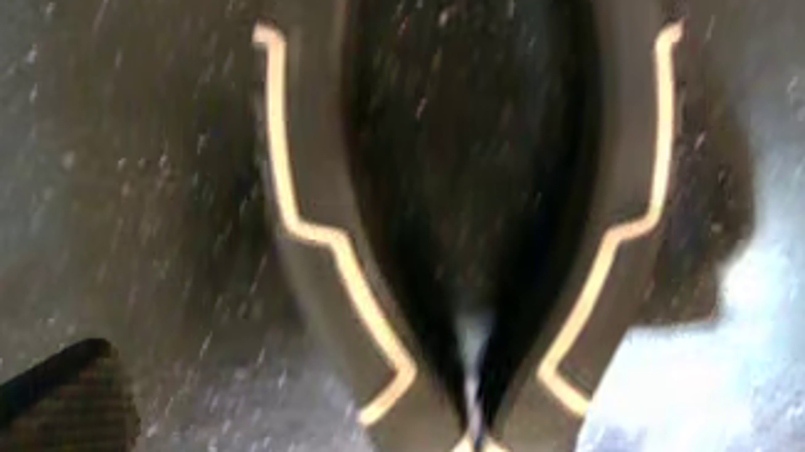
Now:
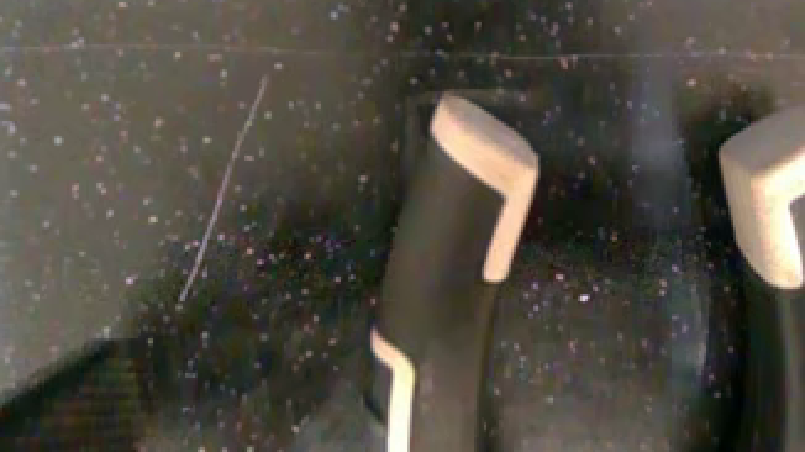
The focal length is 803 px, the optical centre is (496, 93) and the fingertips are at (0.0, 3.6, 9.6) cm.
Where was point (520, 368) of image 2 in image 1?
[392, 82]
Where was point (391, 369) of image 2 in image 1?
[266, 46]
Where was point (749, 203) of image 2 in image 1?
out of view
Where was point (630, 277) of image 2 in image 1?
out of view
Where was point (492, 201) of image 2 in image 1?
out of view
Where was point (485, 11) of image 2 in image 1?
out of view
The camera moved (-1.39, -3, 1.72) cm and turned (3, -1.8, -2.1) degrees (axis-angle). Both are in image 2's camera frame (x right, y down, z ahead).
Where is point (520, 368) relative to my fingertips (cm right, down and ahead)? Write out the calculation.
Match in image 1: (392, 82)
Lens distortion: small
Without the rotation = (392, 82) rotated by (-3, 1.8, 2.1) degrees = (417, 121)
Shift in y = 121 − 368 = -247 px
Pixels from centre = 121 − 93 = 28 px
Depth = (focal length × move down − pixels from centre × move ahead) / shift = (803 × (-3) − 28 × 1.72) / (-247) = (-2409 − 48.16) / (-247) = -2457.16 / (-247) = 9.9 cm
Right of the camera = (x − centre x) × depth / focal length = (520 − 496) × 9.9 / 803 = 0.3 cm
Down from the camera = (y − centre y) × depth / focal length = (368 − 93) × 9.9 / 803 = 3.4 cm
Offset = (right, down, depth) − fingertips = (0.3, 3.4, 9.9) − (0.0, 3.6, 9.6) = (0.3, -0.2, 0.3) cm
Is that point where the fingertips would close? yes
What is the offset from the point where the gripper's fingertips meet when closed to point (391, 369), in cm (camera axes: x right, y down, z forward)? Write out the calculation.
Match in image 1: (266, 46)
Lens distortion: small
Without the rotation = (266, 46) rotated by (-3, 1.8, 2.1) degrees = (295, 80)
Shift in y = 80 − 369 = -289 px
Pixels from centre = 80 − 93 = -13 px
Depth = (focal length × move down − pixels from centre × move ahead) / shift = (803 × (-3) − (-13) × 1.72) / (-289) = (-2409 − (-22.36)) / (-289) = -2386.64 / (-289) = 8.3 cm
Right of the camera = (x − centre x) × depth / focal length = (391 − 496) × 8.3 / 803 = -1.1 cm
Down from the camera = (y − centre y) × depth / focal length = (369 − 93) × 8.3 / 803 = 2.9 cm
Offset = (right, down, depth) − fingertips = (-1.1, 2.9, 8.3) − (0.0, 3.6, 9.6) = (-1.1, -0.7, -1.3) cm
Is that point where the fingertips would close? maybe
